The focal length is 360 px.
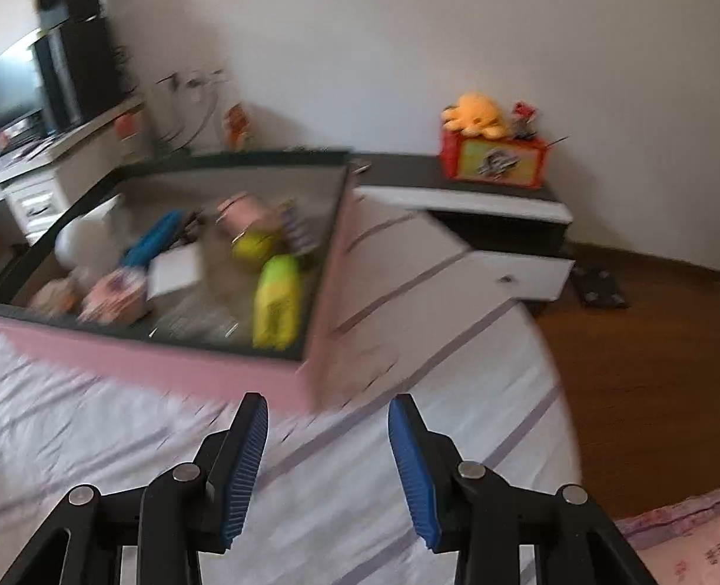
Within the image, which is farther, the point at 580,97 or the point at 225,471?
the point at 580,97

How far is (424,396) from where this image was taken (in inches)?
7.80

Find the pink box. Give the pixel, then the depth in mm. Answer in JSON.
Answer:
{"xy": [156, 358], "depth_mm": 179}

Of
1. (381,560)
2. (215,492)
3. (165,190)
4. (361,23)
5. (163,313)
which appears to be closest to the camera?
(215,492)

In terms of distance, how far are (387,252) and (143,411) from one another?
0.215 m

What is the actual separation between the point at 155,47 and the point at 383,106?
855 millimetres

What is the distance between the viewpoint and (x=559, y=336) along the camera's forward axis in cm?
113.7

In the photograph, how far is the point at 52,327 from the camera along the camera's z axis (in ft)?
0.573

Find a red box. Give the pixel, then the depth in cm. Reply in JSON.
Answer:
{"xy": [492, 160], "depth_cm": 102.2}

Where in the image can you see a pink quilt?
(716,558)

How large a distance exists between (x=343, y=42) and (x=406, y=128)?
0.368 meters

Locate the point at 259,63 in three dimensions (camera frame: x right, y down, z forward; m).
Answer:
(-0.316, -0.777, 1.014)

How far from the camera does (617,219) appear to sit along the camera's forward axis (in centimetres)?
131.7

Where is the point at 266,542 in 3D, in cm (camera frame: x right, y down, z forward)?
(-4.1, 11.7, 13.6)

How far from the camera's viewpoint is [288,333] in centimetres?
21.6

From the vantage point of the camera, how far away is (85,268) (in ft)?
0.761

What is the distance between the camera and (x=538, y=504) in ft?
0.221

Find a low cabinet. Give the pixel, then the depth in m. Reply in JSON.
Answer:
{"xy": [498, 205], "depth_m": 0.981}

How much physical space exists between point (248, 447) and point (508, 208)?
103.6cm

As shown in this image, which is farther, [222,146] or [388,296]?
[222,146]

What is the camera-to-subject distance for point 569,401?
0.953 m
